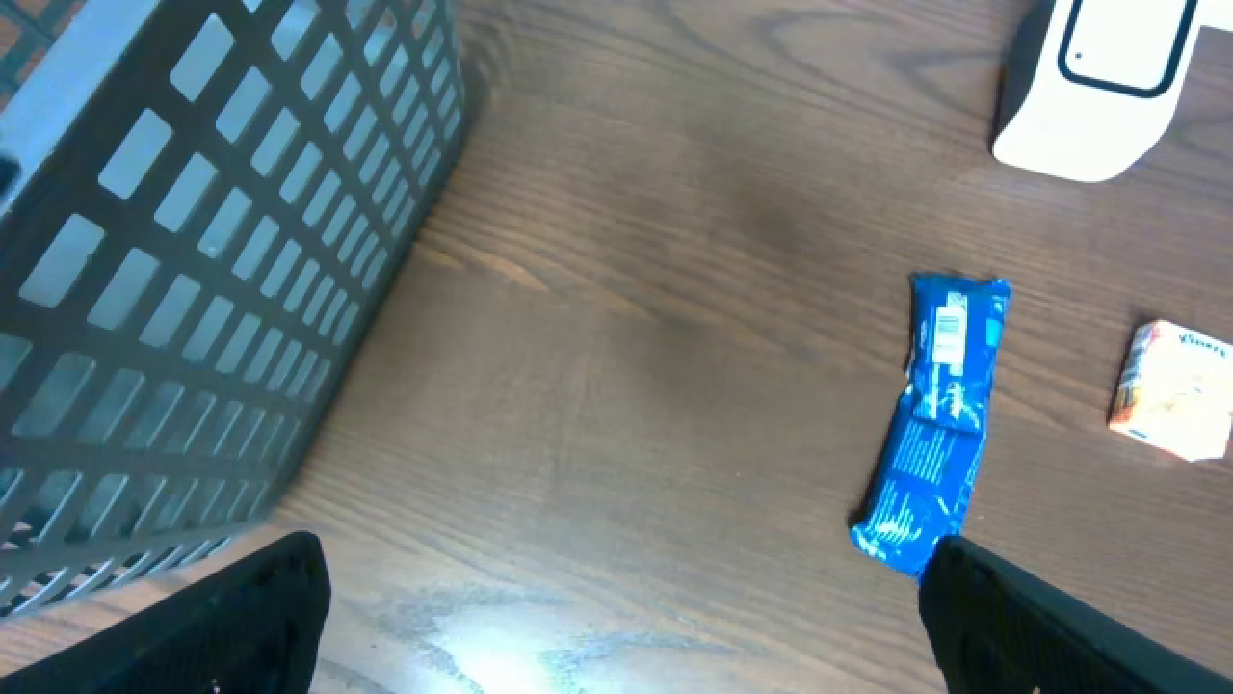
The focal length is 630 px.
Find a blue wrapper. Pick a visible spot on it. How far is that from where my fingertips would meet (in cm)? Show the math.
Where the fingertips would meet: at (614, 569), depth ≈ 9.5 cm
Blue wrapper: at (939, 427), depth ≈ 37.6 cm
Forward = object depth - fingertip depth = 37.6 - 9.5 = 28.1 cm
Right of the fingertips ≈ 19.3 cm
Down from the fingertips ≈ 1.4 cm
Total distance = sqrt(forward^2 + right^2 + down^2) = sqrt(28.1^2 + 19.3^2 + 1.4^2) = 34.1 cm
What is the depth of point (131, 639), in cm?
6.4
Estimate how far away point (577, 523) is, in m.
0.383
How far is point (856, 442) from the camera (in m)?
0.396
